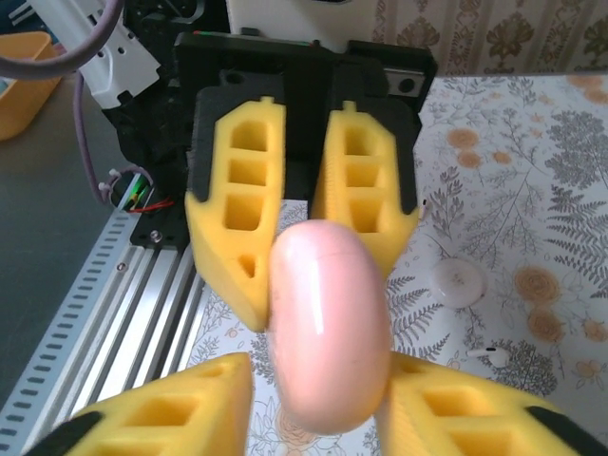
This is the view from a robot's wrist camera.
Tell me how far into the scene the spot at pixel (124, 151) sits, measured from the camera. I need it in cm. Number only.
40.7
Tell me how far into the scene the spot at pixel (455, 68) sits, measured from the camera. I need it in cm. Number only.
64.0
Tell me how far into the scene the spot at pixel (178, 164) sits, measured from the camera. I need it in cm. Number only.
42.3
Tell me how far into the scene the spot at pixel (588, 112) sits, measured from the camera. I need it in cm. Number only.
48.6
Tell me how far into the scene the spot at pixel (293, 182) sits, measured from the camera. I need it in cm. Number only.
16.4
Tell me how far into the scene the spot at pixel (114, 172) sits, measured from the camera. I need it in cm. Number only.
50.8
Tell me the distance from the viewpoint to the spot at pixel (534, 44). I need it in cm. Number only.
59.0
Compute the norm of the vector from the spot at pixel (588, 112) to the spot at pixel (124, 151). I need it in cm. Number only.
58.4
